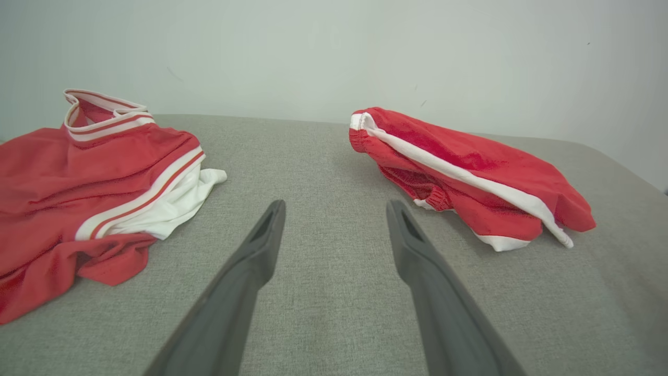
Depth estimate for the trimmed cloth seen at (78, 177), please.
(1) 20.8 cm
(2) 10.0 cm
1
Work out how far pixel (391, 275) is from the camera's viewpoint.
(1) 22.4 cm
(2) 11.8 cm
(3) 42.4 cm
(4) 80.2 cm
1
Camera-to-pixel (360, 346) range?
(1) 12.1 cm
(2) 18.4 cm
2
